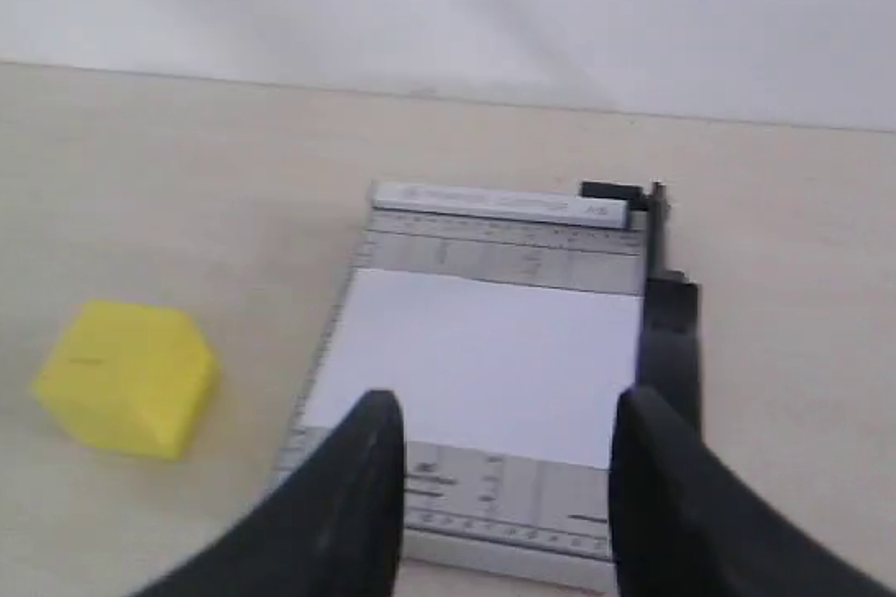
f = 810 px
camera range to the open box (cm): no open box visible
sideways offset of the cube near (125, 376) from fingertips (cm): left: 20
paper pixel: (476, 363)
